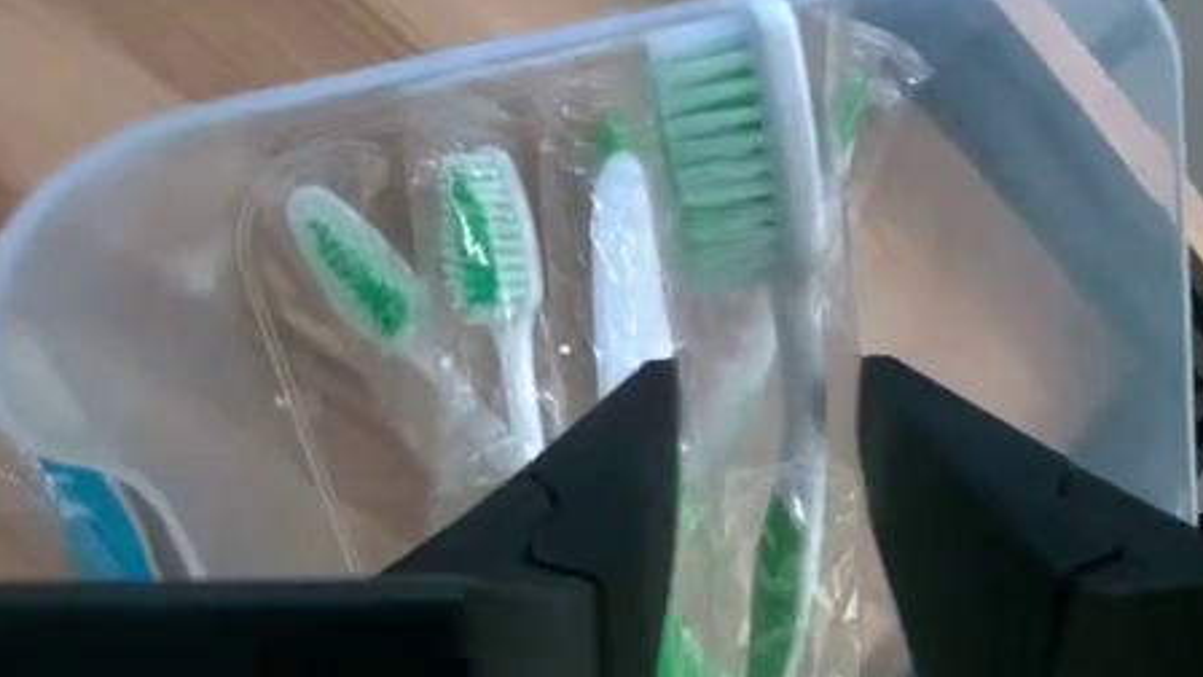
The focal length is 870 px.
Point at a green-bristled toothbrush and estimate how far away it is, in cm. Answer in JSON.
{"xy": [495, 264], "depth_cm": 13.8}
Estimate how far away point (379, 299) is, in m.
0.14
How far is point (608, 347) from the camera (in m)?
0.14
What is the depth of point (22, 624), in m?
0.03
